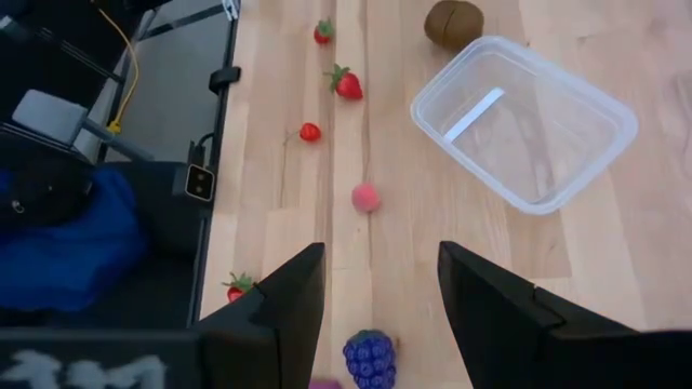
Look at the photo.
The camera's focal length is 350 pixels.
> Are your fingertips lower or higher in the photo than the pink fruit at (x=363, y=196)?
The fingertips are lower in the photo.
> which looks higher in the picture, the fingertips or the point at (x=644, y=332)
In the picture, the fingertips appear higher than the point at (x=644, y=332).
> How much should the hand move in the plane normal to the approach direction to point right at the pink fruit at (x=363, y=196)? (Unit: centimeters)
The in-plane displacement from the gripper axis to the pink fruit at (x=363, y=196) amounts to 0.7 centimeters right and 7.9 centimeters down.
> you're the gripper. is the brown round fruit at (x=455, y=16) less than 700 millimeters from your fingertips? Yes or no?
Yes
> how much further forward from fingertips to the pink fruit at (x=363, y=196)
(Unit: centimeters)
Approx. 26.6 centimeters.
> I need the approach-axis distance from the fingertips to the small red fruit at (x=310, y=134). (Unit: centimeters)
Something like 34.7 centimeters.
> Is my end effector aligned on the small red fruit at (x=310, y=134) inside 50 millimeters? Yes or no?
No
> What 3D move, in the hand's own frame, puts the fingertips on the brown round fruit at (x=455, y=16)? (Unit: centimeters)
Move the gripper 10.9 centimeters right, 10.7 centimeters up and 33.4 centimeters forward.
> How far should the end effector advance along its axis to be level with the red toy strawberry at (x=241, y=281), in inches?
10.3 inches or so.
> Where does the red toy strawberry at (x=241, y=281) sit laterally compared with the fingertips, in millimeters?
Best guess: 138 millimeters left.
